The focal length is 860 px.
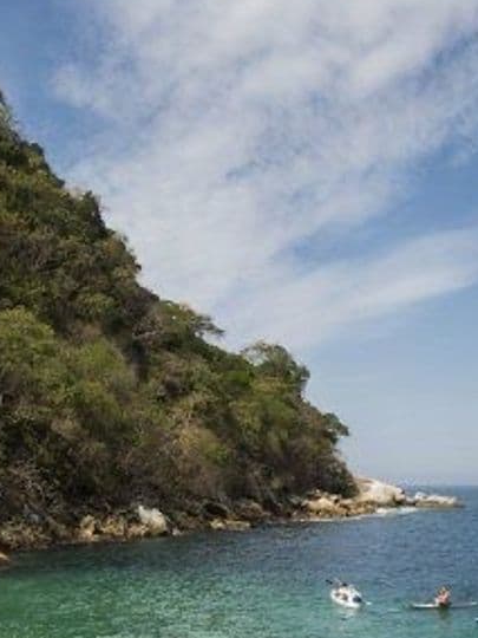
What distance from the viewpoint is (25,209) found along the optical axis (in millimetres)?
67216

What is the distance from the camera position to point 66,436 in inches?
1969

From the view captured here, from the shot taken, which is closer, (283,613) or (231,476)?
(283,613)

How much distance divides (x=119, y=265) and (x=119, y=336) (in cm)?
727

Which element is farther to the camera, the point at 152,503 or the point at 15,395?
the point at 152,503

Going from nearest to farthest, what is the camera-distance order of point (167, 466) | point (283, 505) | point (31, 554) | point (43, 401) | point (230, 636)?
point (230, 636), point (31, 554), point (43, 401), point (167, 466), point (283, 505)

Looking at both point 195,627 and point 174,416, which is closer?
point 195,627

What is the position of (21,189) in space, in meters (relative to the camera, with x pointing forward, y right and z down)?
(67.76, -16.90, -9.89)

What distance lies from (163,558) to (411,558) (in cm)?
1435

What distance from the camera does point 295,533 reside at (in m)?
61.2

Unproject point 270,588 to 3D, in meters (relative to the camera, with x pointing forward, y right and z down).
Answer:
(33.74, 1.29, 10.82)

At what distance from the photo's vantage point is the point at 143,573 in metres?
36.5

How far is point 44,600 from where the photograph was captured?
93.7 feet

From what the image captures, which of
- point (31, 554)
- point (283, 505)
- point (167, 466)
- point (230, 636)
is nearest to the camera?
point (230, 636)

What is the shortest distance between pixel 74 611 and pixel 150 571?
10873 millimetres

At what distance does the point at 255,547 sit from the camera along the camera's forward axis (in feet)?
164

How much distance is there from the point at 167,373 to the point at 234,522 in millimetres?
14481

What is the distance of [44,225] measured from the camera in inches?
2664

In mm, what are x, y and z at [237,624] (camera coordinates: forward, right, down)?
(25904, -26, 9454)

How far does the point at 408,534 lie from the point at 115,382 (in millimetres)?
24811

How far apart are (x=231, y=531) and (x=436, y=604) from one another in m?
32.4

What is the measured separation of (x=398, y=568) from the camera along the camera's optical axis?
42.2 meters

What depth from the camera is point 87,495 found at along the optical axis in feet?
175
